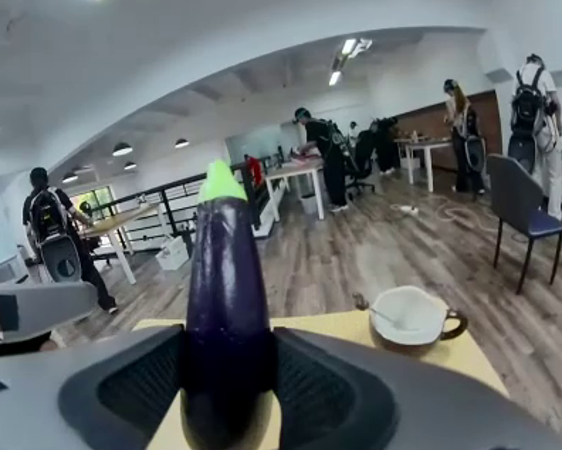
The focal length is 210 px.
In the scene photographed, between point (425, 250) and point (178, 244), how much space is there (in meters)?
2.641

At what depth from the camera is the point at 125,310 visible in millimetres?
1683

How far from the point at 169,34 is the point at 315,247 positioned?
329.0cm

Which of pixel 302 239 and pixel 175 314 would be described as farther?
pixel 302 239

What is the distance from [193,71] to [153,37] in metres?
0.894

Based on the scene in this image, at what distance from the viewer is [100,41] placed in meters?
1.926

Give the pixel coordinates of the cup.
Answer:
[409,315]

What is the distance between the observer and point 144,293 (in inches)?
76.52

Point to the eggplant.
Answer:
[227, 311]

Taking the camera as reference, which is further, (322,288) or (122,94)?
(122,94)

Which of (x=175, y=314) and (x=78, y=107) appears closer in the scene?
(x=175, y=314)

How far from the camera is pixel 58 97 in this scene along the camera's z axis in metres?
2.225

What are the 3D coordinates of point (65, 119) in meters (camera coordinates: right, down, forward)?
(-3.743, -1.955, 2.391)

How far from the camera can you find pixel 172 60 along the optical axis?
84.17 inches

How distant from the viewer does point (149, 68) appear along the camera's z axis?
216.9 cm

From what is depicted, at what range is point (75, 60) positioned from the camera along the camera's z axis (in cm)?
198.8

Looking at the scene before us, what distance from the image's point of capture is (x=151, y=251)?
3136 mm

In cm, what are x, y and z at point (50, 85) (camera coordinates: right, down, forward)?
(-414.0, -271.1, 210.6)

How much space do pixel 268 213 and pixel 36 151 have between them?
524.4cm
